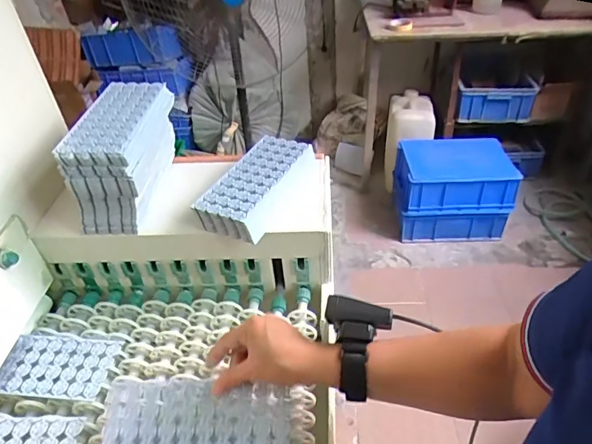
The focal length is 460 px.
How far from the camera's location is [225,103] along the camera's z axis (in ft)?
7.635

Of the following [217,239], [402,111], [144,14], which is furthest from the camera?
[144,14]

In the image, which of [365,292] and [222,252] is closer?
[222,252]

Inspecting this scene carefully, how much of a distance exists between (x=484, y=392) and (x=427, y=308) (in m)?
1.581

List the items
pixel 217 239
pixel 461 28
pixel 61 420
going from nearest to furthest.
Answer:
pixel 61 420, pixel 217 239, pixel 461 28

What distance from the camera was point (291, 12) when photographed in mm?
2104

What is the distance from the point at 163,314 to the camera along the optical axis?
67.9 centimetres

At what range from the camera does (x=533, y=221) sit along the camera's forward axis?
187.1 cm

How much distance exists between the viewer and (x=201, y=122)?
2.521 metres

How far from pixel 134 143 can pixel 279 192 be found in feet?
0.652

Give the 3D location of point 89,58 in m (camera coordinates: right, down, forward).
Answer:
(-1.096, -0.868, 2.510)

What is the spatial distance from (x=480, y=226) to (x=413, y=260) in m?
0.315

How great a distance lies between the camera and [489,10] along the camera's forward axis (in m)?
1.179

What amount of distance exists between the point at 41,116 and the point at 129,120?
166 millimetres

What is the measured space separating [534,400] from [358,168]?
2060 millimetres

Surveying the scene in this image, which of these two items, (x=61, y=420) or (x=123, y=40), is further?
(x=123, y=40)

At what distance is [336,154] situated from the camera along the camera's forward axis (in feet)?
8.083

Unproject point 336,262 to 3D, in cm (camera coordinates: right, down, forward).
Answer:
(17.5, 17.5, 197.2)

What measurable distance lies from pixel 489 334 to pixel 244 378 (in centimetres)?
25.6

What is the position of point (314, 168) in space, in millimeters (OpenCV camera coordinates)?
(30, -83, 722)

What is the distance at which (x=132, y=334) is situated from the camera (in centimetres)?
64.4

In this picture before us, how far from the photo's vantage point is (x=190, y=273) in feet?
2.255
